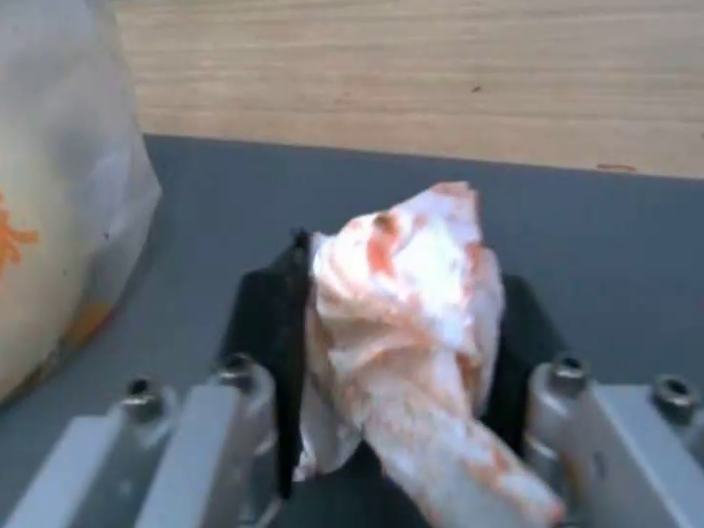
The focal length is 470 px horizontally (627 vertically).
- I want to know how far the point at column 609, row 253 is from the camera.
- 5.7 in
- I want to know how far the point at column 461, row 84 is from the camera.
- 7.9 in
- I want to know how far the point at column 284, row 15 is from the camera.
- 9.5 in
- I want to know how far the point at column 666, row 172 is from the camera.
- 6.5 in
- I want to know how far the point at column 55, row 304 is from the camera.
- 4.8 in
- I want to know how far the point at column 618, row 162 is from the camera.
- 6.7 in
